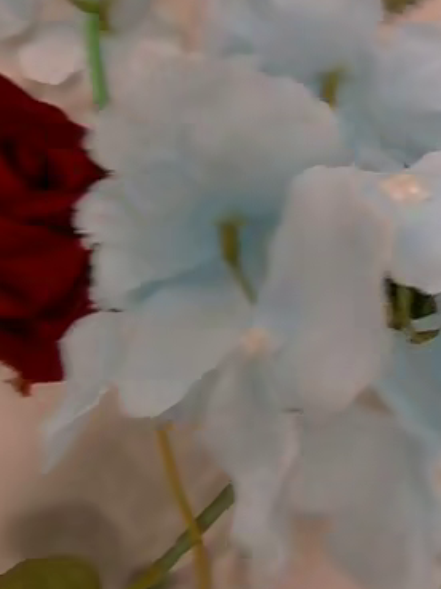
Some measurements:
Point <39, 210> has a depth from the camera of 18.3 cm.
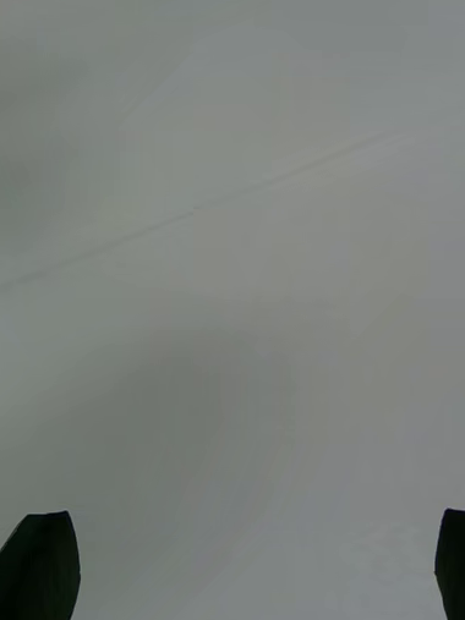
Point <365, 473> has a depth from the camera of 32.8 cm.
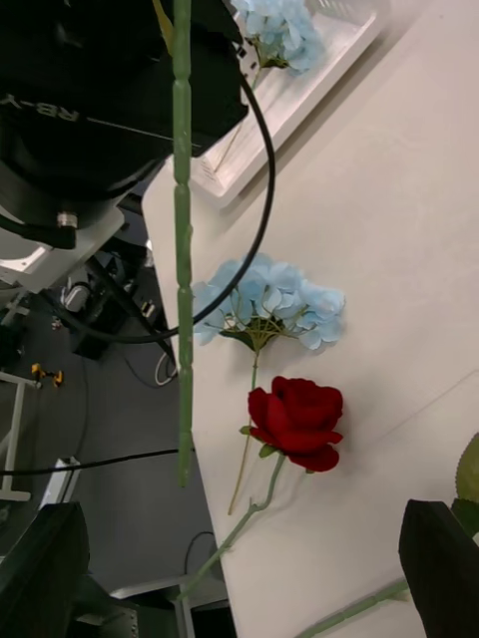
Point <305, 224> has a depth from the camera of 51.6 cm.
